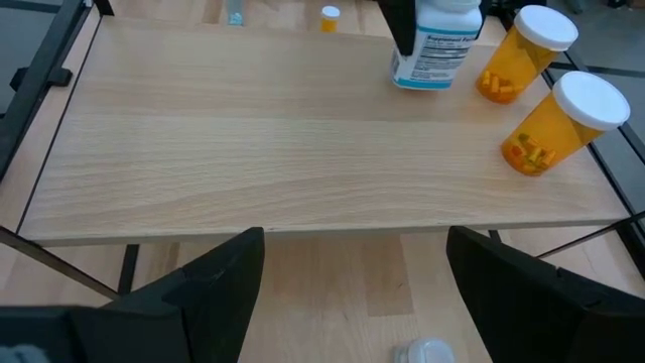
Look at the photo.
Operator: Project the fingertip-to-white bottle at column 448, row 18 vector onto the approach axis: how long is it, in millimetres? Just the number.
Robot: 139
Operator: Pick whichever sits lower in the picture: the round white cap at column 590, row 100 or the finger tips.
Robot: the finger tips
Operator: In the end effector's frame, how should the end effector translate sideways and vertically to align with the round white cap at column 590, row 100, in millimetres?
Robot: right 150; up 34
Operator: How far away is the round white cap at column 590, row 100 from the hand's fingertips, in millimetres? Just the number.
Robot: 186
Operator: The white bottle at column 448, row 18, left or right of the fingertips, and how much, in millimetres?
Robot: right 71
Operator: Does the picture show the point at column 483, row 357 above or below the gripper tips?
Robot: below
